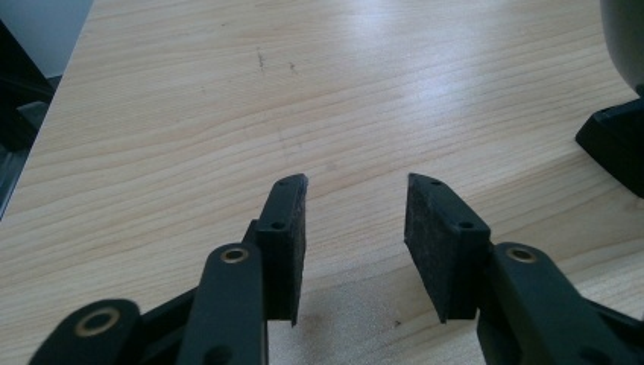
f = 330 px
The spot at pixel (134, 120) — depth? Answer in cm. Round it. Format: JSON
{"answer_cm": 21}
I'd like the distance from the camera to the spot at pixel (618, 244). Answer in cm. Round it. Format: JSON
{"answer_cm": 13}
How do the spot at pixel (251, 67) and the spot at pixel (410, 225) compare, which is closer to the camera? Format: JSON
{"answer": "spot at pixel (410, 225)"}
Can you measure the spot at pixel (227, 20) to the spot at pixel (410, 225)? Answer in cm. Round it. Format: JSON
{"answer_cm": 26}
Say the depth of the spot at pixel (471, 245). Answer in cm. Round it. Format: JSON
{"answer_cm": 7}
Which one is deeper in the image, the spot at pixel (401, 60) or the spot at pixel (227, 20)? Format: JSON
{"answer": "spot at pixel (227, 20)"}
